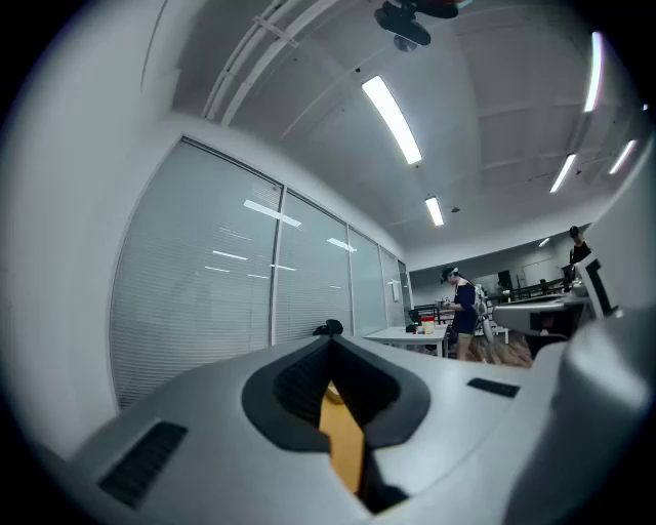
> I'm trying to figure out if the spot at pixel [285, 153] or the spot at pixel [370, 168] is closer to the camera. Which?
The spot at pixel [285, 153].
> Distance between the spot at pixel [314, 174] and the spot at pixel [385, 310] please
253 cm.
> Where along the depth axis is the spot at pixel [278, 291], counting from the camera?
121 cm.
